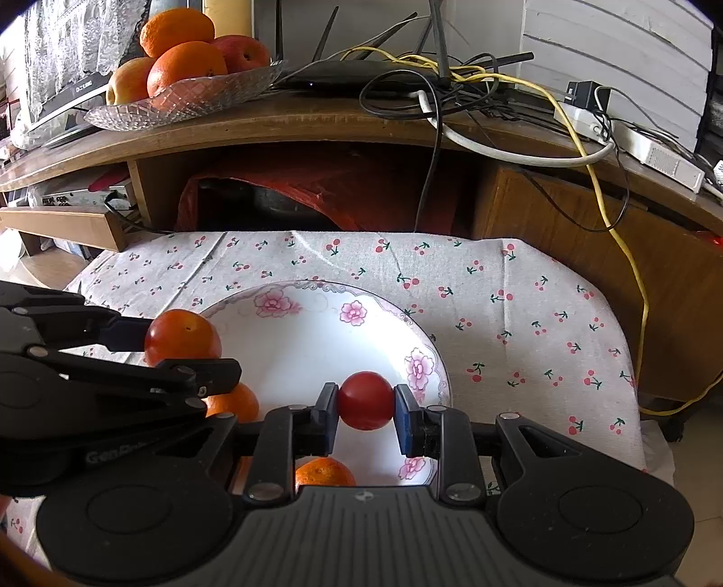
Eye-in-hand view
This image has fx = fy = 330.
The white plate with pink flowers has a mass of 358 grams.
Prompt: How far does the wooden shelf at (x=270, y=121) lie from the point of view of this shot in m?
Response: 0.245

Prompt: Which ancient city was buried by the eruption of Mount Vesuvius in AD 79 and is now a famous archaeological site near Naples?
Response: Pompeii

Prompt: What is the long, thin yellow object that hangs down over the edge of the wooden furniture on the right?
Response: It is a yellow cable.

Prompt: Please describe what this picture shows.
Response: A black gripper holds a small round red fruit above a white floral plate on a cherry-patterned cloth, with a bowl of fruit and several cables on a wooden shelf behind.

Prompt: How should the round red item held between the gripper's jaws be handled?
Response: It should be held with light, even pressure so that its skin is not crushed or split.

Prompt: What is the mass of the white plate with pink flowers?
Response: 358 grams

